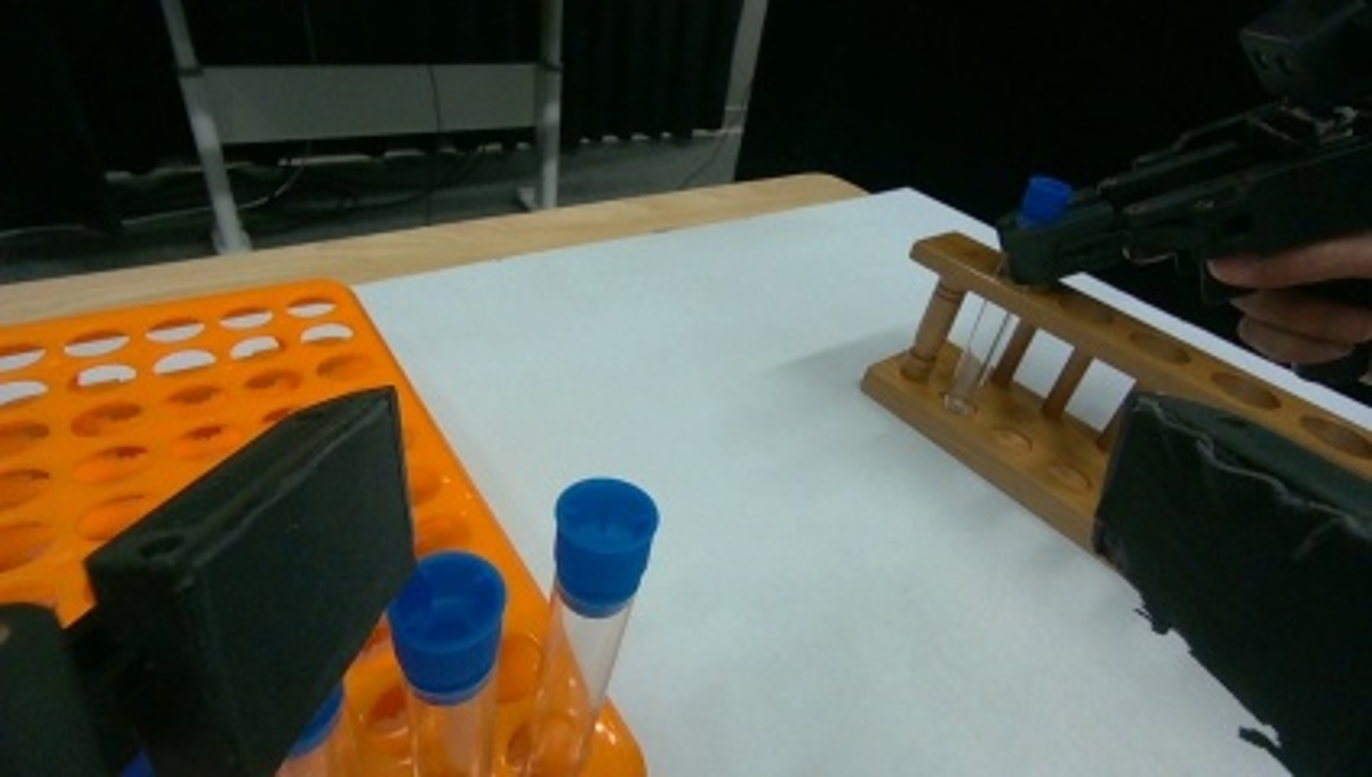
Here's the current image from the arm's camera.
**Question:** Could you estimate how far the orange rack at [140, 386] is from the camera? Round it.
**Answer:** 9 inches

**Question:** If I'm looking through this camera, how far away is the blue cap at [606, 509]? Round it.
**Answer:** 4 inches

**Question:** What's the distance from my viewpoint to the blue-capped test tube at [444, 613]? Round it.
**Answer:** 4 inches

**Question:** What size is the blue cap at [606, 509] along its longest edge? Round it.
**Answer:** 1 inch

